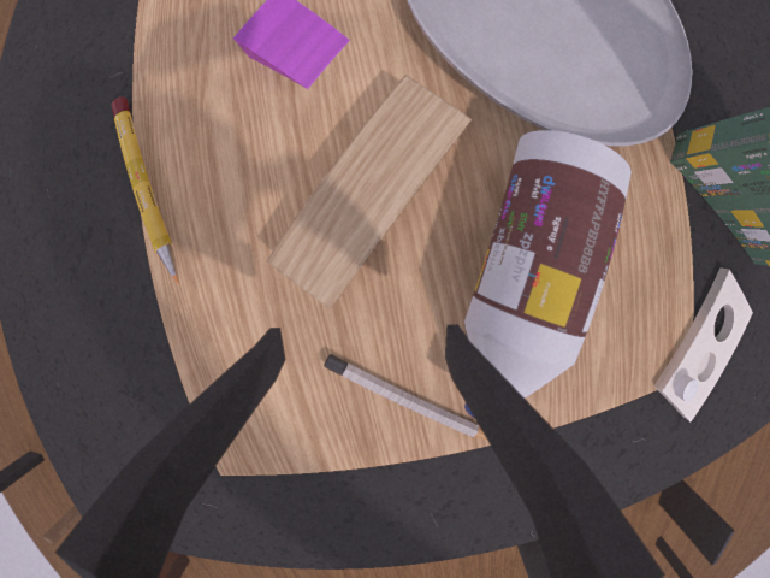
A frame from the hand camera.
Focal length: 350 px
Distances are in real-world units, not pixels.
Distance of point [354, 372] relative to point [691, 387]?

around 0.245 m

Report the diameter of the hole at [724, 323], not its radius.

around 0.031 m

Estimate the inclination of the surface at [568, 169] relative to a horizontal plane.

around 28 deg

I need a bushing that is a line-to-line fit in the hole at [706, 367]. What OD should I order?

around 0.026 m

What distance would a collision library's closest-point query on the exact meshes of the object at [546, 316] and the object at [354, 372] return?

around 0.022 m

